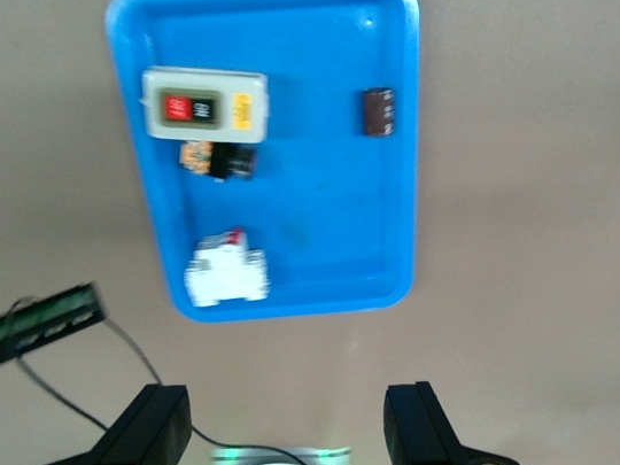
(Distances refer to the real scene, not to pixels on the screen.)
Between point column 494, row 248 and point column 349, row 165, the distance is 198 millimeters.
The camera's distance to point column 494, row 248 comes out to 505 millimeters.
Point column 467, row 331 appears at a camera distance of 554 millimeters.
